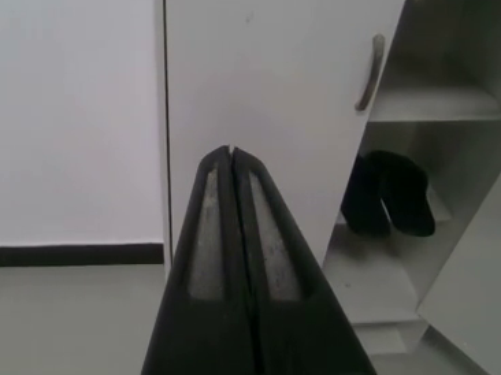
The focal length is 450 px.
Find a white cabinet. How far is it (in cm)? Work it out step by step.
Position in the image: (279, 108)
Edges: (167, 124), (364, 126)
Apparent size = √((364 - 167)² + (126 - 124)²) = 197 px
Real size ≈ 25.2 cm
Distance = focal length × real size / apparent size = 450 × 25.2 / 197 = 57.6 cm
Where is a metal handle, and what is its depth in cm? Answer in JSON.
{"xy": [373, 74], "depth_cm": 51.6}
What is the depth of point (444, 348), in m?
1.031
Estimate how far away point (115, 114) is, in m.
0.884
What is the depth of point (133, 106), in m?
0.871
